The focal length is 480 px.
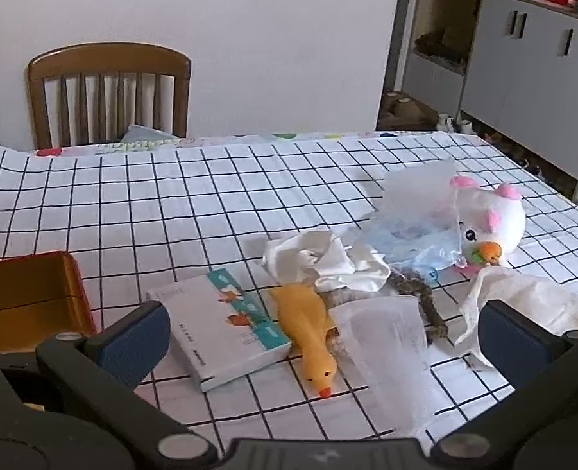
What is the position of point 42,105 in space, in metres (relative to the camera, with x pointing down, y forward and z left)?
(-0.337, 1.159, 0.685)

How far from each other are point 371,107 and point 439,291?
129.3 cm

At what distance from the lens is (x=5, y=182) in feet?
1.899

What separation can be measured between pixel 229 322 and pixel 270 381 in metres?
0.061

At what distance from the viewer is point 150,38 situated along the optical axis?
4.071 ft

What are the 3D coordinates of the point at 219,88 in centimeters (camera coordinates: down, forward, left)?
(-44.3, 141.4, 21.7)

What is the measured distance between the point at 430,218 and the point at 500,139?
251.7cm

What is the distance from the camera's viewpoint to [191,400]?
0.360 metres

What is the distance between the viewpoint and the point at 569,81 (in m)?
2.065

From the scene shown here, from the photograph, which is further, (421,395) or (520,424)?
(421,395)

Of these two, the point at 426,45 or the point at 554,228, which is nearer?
the point at 554,228

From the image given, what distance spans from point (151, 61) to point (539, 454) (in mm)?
1260

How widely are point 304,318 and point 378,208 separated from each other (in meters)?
0.266

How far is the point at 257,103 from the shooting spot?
1.487 meters

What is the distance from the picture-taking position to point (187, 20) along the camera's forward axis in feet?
4.102

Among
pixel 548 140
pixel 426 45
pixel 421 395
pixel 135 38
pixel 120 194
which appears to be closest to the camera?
pixel 421 395

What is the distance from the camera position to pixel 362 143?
80.5 centimetres

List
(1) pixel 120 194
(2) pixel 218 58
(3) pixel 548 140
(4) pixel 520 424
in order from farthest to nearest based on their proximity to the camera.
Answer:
(3) pixel 548 140, (2) pixel 218 58, (1) pixel 120 194, (4) pixel 520 424

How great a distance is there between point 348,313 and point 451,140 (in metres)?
0.593

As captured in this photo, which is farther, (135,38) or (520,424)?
(135,38)

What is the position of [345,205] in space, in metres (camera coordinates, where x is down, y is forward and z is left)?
(-0.039, 0.634, -0.075)

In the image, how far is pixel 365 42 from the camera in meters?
1.511

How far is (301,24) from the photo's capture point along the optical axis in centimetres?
139.1
